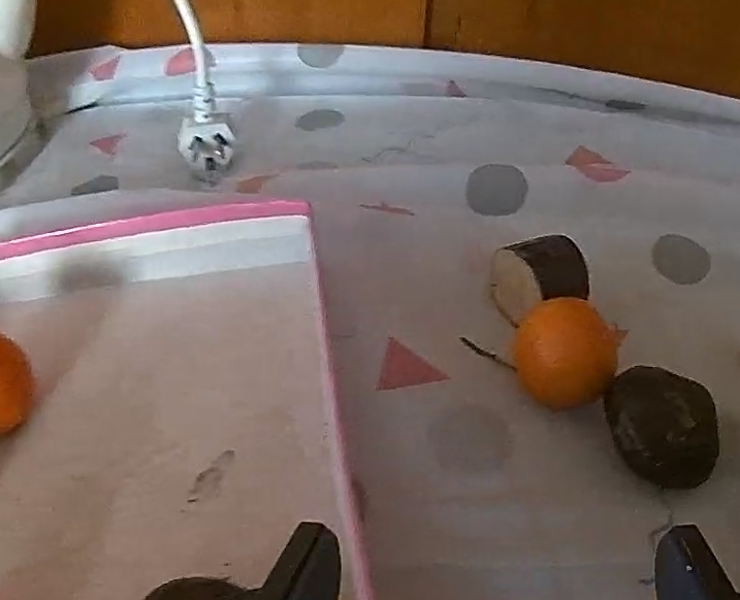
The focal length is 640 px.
Tell me the distance from the viewpoint to pixel 631,15. Answer in meters. -> 0.393
Tell me the distance from the viewpoint to pixel 645,346. Answer in meters. -> 0.250
Tell me the distance from the viewpoint to pixel 675,170. Answer in meters. -> 0.343
Tell me the distance from the viewpoint to pixel 699,4. Answer in meters. -> 0.377
Tell me the distance from the viewpoint to pixel 299,167. Answer in meters. -> 0.345
Tell me the distance from the viewpoint to pixel 134,203. Answer in meters. -> 0.287
